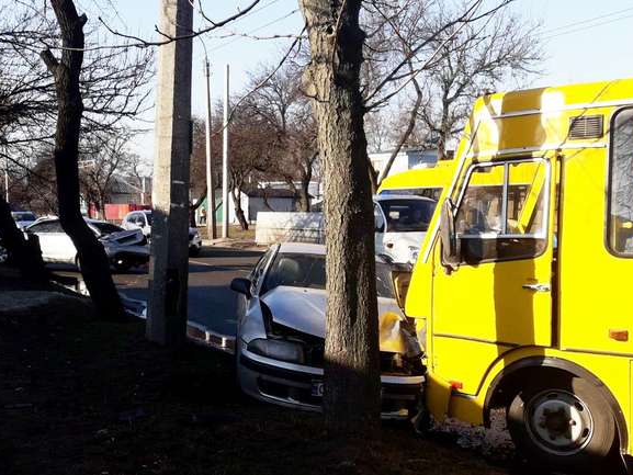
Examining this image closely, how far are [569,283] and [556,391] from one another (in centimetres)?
79

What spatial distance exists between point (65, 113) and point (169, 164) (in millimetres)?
4012

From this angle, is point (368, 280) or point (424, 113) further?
point (424, 113)

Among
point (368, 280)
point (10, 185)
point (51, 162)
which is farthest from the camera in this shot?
point (10, 185)

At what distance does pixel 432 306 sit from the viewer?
20.5 ft

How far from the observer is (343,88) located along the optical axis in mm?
5099

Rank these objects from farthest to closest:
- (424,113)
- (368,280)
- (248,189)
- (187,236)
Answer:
(248,189), (424,113), (187,236), (368,280)

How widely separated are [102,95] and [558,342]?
1134cm

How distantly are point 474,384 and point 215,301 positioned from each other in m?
10.8

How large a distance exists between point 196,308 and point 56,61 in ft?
17.1

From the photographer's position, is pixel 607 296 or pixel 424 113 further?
pixel 424 113

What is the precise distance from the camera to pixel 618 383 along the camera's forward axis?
208 inches

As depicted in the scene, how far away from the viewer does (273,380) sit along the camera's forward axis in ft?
22.2

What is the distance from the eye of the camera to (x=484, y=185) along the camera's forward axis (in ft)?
20.1

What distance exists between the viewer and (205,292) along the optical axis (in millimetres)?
17623

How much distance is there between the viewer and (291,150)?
45.9m

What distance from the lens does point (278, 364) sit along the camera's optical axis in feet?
22.2

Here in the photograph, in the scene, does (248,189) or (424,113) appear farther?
(248,189)

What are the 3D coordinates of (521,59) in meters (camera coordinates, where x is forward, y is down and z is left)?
(28.91, -6.52, -7.52)

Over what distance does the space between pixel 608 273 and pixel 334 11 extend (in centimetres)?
255

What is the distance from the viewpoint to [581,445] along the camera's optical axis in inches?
216

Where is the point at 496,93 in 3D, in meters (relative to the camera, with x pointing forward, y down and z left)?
(6.26, -1.14, -1.43)

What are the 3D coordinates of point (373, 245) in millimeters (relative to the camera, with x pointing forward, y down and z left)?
(5272, 51, -380)
